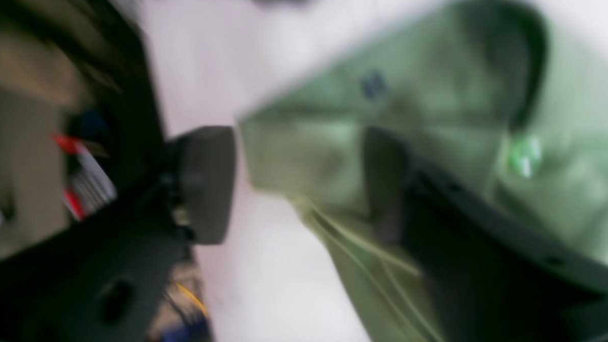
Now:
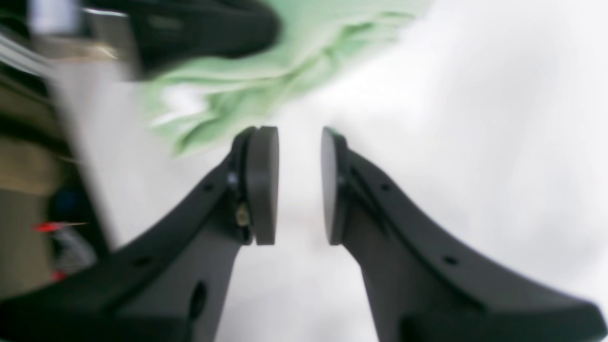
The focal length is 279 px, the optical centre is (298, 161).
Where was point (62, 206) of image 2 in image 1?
[88, 126]
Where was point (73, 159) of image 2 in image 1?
[105, 78]
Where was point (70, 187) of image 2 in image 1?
[101, 113]
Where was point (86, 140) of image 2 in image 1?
[175, 118]
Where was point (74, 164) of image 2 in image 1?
[106, 85]
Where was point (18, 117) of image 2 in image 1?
[51, 15]
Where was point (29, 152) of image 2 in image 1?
[58, 58]
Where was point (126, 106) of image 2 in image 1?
[238, 93]
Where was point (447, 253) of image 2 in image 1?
on the gripper
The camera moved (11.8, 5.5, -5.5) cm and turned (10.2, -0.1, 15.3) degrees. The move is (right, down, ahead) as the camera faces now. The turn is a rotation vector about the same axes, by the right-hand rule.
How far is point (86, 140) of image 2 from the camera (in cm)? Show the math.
Match in image 1: (175, 118)
Lens distortion: small
With the camera's turn undone = (175, 118) rotated by (-10.2, 0.1, -15.3) degrees = (175, 201)
Parallax in x = 175 - 86 = 89 px
Pixels from centre = 175 - 298 = -123 px
Depth = (focal length * move right - pixels from centre * move ahead) / parallax = (279 * 11.8 - (-123) * (-5.5)) / 89 = (3292.2 - 676.5) / 89 = 2615.7 / 89 = 29.4 cm
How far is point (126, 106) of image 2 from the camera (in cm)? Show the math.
Match in image 1: (238, 93)
Lens distortion: small
With the camera's turn undone = (238, 93) rotated by (-10.2, 0.1, -15.3) degrees = (231, 161)
Parallax in x = 231 - 126 = 105 px
Pixels from centre = 231 - 298 = -67 px
Depth = (focal length * move right - pixels from centre * move ahead) / parallax = (279 * 11.8 - (-67) * (-5.5)) / 105 = (3292.2 - 368.5) / 105 = 2923.7 / 105 = 27.8 cm
